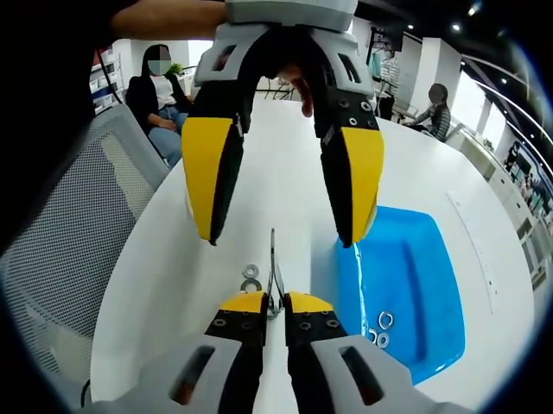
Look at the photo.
Query: How far back from point (x=311, y=306) is point (x=231, y=203) along the optical axis, in cm? Roughly is fine. Answer in a sentence.
Result: My estimate is 14 cm.
Query: I'd like the distance from the camera to point (x=272, y=125). Answer in cm. Roughly is fine. Tell me briefly.
Result: Roughly 41 cm.
Query: Let me know whether point (x=221, y=201) is farther from the camera than 10 cm. Return a boolean.
Result: False
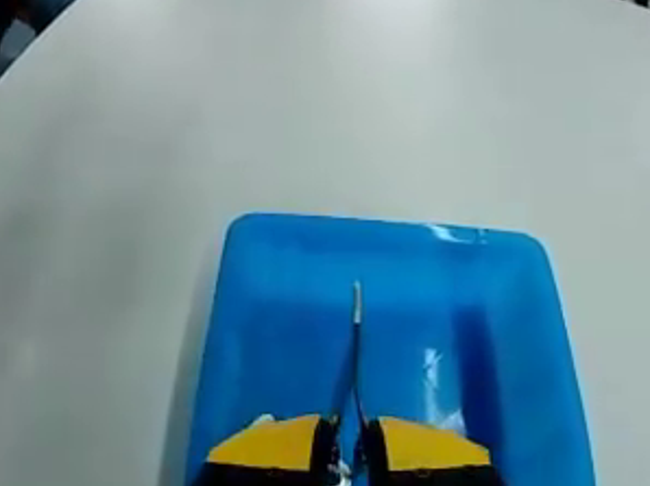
Query: How far back from point (x=454, y=247) is point (x=367, y=46) along the optical axis, in cm? Roughly is fine. Answer in a sentence.
Result: My estimate is 19 cm.
Query: I'd like the distance from the camera to point (x=245, y=264). Answer in cm. Roughly is fine. Tell me briefly.
Result: Roughly 17 cm.
Query: Let me know whether point (x=513, y=482) is farther from the camera than 8 cm. Return a boolean.
Result: True
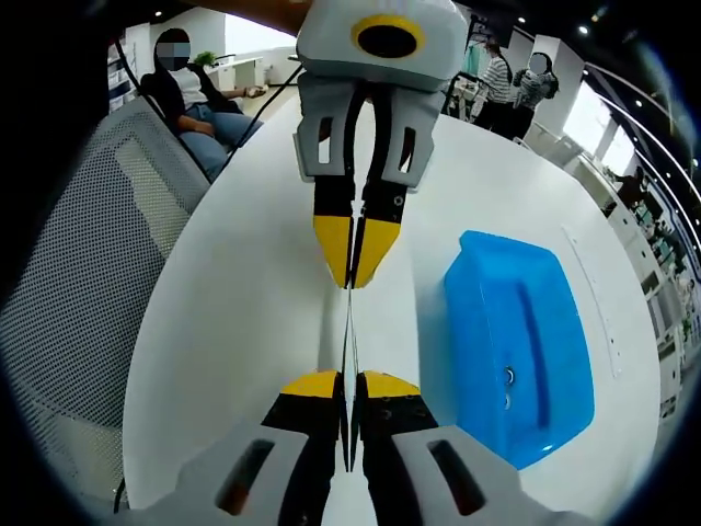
Query: How far back from point (x=480, y=335) is point (x=239, y=152) along the optical axis, in cm? Roughly is fine. Answer in a sentence.
Result: My estimate is 16 cm.
Query: I'd like the distance from the camera to point (x=289, y=214). Answer in cm. Roughly is fine. Tell me briefly.
Result: Roughly 22 cm.
Query: Let me know whether point (x=328, y=78) is farther from the camera than 20 cm. Return a boolean.
Result: False
